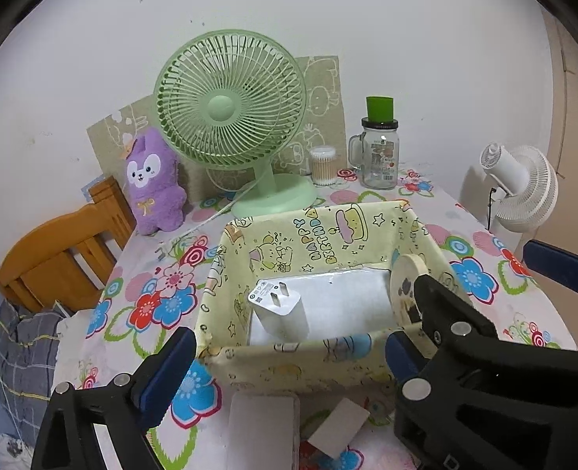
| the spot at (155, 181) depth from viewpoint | 42.2 cm |
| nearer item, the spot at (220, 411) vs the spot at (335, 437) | The spot at (335, 437) |
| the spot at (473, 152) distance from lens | 59.4 cm |
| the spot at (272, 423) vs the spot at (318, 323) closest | The spot at (272, 423) |
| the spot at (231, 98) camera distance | 26.3 cm |
